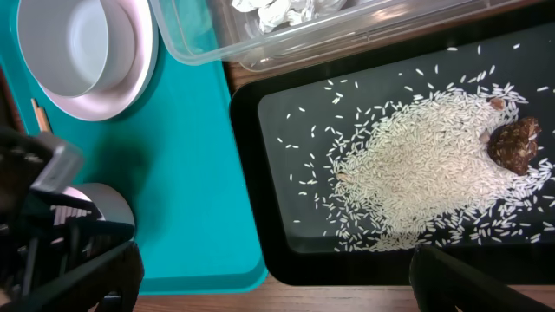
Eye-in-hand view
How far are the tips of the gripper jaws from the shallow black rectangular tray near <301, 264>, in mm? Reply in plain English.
The gap from the gripper tips to the shallow black rectangular tray near <301, 264> is around 201 mm.
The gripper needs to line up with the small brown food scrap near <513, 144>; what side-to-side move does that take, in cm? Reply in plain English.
Measured sideways from the fingers, the position of the small brown food scrap near <513, 144> is 16.3 cm to the right.
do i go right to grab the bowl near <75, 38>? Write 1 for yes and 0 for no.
0
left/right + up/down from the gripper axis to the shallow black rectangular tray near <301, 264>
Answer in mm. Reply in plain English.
The sideways and vertical offset from the gripper's axis to the shallow black rectangular tray near <301, 264> is 25 mm to the right and 145 mm down.
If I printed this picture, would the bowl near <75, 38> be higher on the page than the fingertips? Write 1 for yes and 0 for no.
1.
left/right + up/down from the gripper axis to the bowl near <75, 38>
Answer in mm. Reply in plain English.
The in-plane displacement from the gripper axis to the bowl near <75, 38> amounts to 232 mm to the left and 60 mm up.
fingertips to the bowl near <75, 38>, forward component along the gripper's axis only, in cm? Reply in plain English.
The remaining forward travel before the fingers are even with the bowl near <75, 38> is 27.5 cm.
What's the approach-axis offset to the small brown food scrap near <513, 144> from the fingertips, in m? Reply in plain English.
Only counting the approach direction, the small brown food scrap near <513, 144> is forward of the fingertip plane by 0.106 m.
